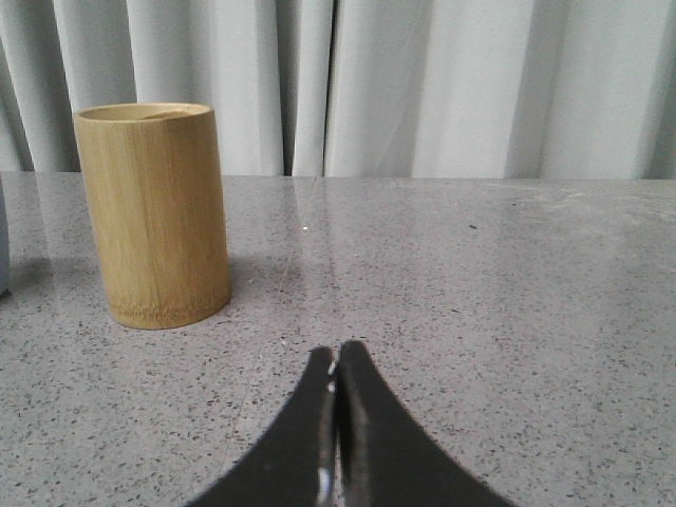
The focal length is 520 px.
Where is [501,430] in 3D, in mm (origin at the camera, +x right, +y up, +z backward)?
(77, -88, -243)

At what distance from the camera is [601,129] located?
66.7 centimetres

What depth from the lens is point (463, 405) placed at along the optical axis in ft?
0.852

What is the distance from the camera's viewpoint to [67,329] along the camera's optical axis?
1.062 feet

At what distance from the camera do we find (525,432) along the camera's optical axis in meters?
0.241

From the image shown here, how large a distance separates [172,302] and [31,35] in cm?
52.9

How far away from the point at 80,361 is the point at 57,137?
51.8cm

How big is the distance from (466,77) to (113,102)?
0.460 meters

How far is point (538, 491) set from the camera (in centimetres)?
21.1

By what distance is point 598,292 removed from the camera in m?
0.375

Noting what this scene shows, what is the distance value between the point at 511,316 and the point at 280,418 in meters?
0.289

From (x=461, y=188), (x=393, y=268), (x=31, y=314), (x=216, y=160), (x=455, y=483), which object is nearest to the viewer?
(x=455, y=483)

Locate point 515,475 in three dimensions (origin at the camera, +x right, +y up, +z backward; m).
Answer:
(0.075, -0.097, -0.218)

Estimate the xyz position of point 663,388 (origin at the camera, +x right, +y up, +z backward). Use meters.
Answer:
(0.171, -0.076, -0.272)

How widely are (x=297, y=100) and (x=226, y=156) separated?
0.121 m

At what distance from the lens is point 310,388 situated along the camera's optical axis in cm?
9.2

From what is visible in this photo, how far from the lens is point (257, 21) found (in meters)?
0.619

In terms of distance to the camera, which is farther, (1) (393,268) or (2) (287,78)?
(2) (287,78)

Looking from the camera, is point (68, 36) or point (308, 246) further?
point (68, 36)

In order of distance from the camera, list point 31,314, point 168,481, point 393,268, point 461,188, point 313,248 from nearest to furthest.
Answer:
1. point 168,481
2. point 31,314
3. point 393,268
4. point 313,248
5. point 461,188

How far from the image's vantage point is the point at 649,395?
26.7cm

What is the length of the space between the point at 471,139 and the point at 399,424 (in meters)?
0.638

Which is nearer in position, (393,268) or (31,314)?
(31,314)
